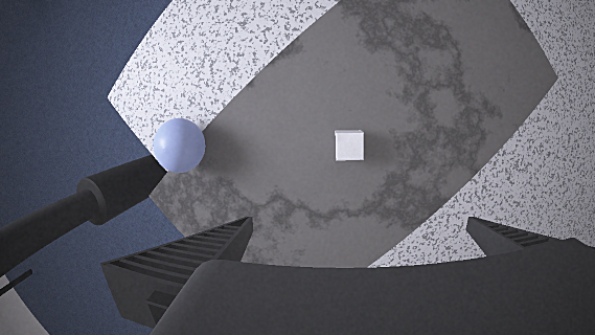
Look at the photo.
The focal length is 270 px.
left or right for the ball
A: left
B: right

A: left

Want to know: the surface at column 223, row 114 or the block, nearer the gripper tips?
A: the surface at column 223, row 114
B: the block

B: the block

teleop check: sideways distance from claw to the surface at column 322, row 191?
A: right by 0.9 inches
B: left by 0.9 inches

B: left by 0.9 inches

